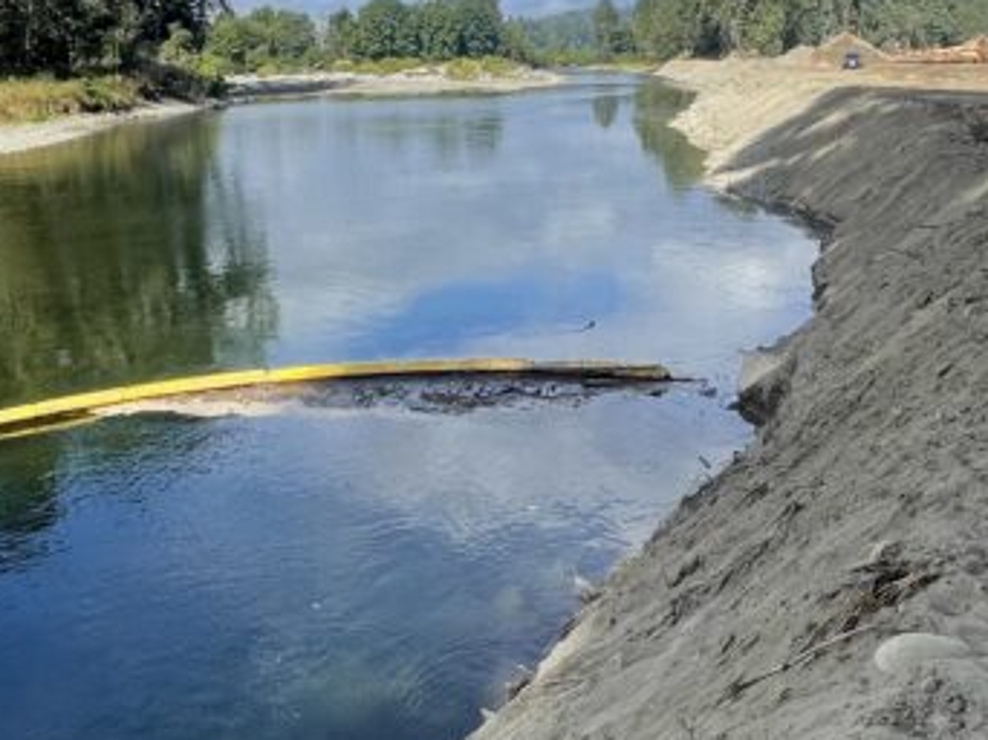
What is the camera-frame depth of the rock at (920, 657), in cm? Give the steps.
Edges: (872, 664), (967, 645)
Real span across the view: about 38.7 cm
Apparent span = sqrt((967 - 872)^2 + (664 - 645)^2) = 97 px
Focal length: about 1230 px
Depth = focal length * real span / apparent span = 1230 * 38.7 / 97 = 490.7 cm
